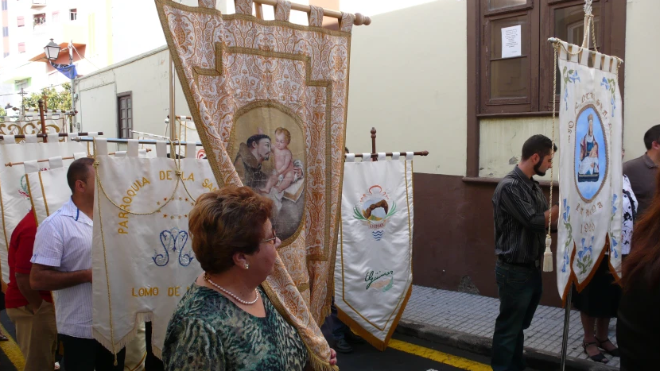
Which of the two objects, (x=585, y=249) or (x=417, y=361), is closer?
(x=585, y=249)

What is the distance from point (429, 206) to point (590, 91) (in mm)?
3739

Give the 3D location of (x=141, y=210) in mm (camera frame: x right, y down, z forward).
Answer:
(-1099, 148, 3188)

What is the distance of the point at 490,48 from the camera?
6.98 meters

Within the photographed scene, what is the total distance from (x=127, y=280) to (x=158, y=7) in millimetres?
1661

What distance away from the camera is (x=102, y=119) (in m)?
17.9

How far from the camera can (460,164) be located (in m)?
7.24

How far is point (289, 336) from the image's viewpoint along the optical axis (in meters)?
2.12

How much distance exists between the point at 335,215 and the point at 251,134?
65 centimetres

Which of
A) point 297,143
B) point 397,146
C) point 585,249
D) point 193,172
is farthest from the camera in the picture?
point 397,146

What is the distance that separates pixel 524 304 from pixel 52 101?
28156mm

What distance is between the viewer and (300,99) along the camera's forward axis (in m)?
2.64

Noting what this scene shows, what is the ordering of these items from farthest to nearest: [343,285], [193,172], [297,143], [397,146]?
1. [397,146]
2. [343,285]
3. [193,172]
4. [297,143]

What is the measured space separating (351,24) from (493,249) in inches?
184

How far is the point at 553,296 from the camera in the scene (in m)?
6.33

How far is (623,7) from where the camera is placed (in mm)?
5801

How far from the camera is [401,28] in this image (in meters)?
7.83

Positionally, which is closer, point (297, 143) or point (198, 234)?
point (198, 234)

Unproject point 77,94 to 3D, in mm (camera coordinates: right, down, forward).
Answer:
(-9235, -3316, 20050)

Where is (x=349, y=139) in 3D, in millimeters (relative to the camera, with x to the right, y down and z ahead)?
(313, -742, 8807)

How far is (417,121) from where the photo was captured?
7.74 metres

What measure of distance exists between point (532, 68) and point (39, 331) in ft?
19.0

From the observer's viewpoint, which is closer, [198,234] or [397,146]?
[198,234]
